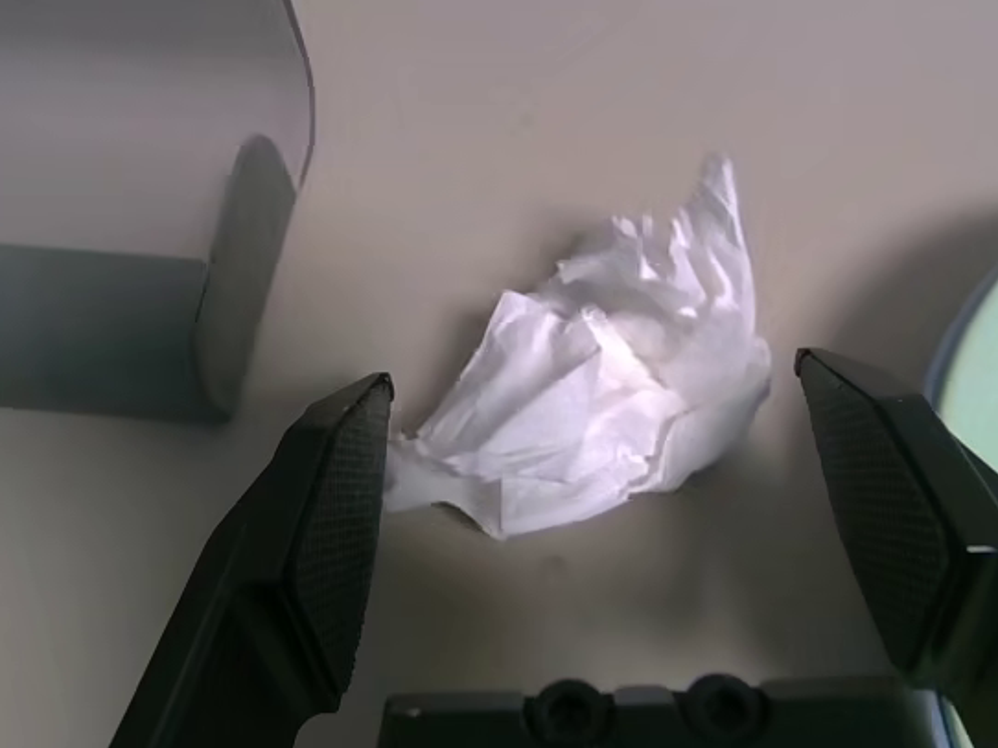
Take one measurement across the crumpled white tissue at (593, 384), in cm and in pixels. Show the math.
Actual size ~ 7.5 cm
Opposite edges: (412, 509), (751, 277)
Apparent size = sqrt((751 - 412)**2 + (509 - 277)**2) = 411 px
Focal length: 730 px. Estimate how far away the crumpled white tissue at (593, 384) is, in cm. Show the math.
Depth = focal length * actual size / apparent size = 730 * 7.5 / 411 = 13.3 cm
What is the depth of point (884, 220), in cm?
18.1
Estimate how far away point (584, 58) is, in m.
0.198
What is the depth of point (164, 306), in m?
0.125
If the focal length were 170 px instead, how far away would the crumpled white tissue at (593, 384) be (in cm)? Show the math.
Depth = focal length * actual size / apparent size = 170 * 7.5 / 411 = 3.1 cm
